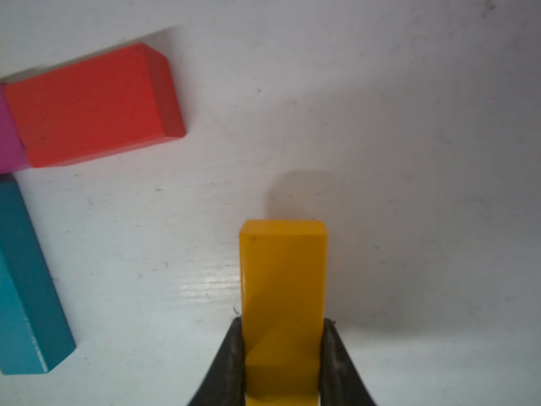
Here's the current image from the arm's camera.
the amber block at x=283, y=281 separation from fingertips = 1.3 inches.
